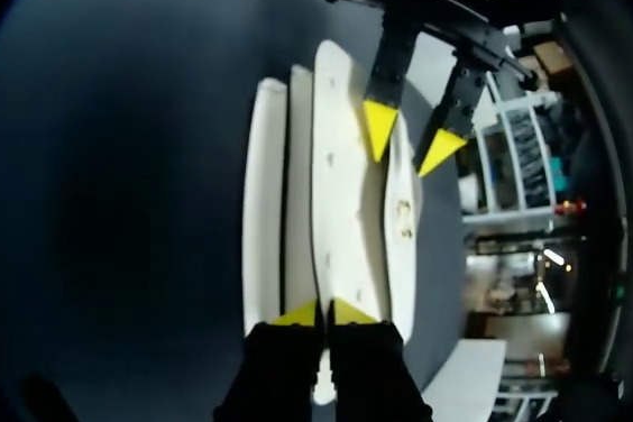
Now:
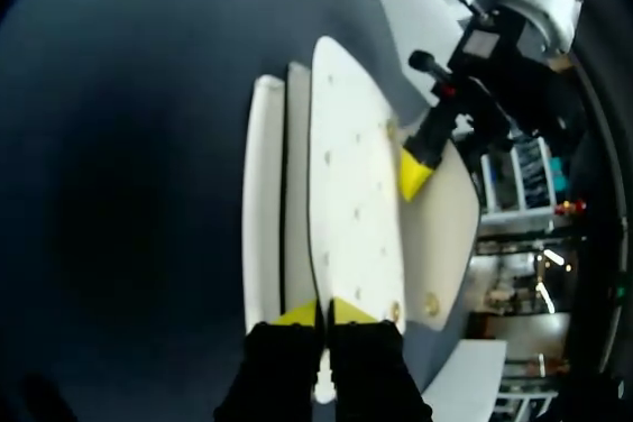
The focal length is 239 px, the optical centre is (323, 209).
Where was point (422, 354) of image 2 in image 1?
[421, 354]
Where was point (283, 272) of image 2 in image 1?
[284, 273]
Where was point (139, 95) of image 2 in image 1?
[141, 98]
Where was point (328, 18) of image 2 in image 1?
[329, 21]
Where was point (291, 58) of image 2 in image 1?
[293, 62]
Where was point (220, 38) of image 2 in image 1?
[221, 40]
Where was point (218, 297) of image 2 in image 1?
[220, 299]
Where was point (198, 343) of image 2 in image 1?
[200, 344]
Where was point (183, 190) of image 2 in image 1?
[185, 193]
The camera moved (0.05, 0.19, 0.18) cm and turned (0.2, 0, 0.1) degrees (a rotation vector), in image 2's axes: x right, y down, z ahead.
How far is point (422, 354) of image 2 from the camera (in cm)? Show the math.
Same point in image 1: (421, 354)
Lens distortion: too large to triangulate
Estimated depth: about 31.1 cm
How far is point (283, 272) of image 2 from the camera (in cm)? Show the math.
Same point in image 1: (284, 273)
Lens distortion: small
With the camera's turn undone = (284, 273) rotated by (-0.2, 0, -0.1) degrees = (284, 274)
Disparity in y = 274 - 272 = 2 px, too small to triangulate
Estimated depth: about 13.3 cm
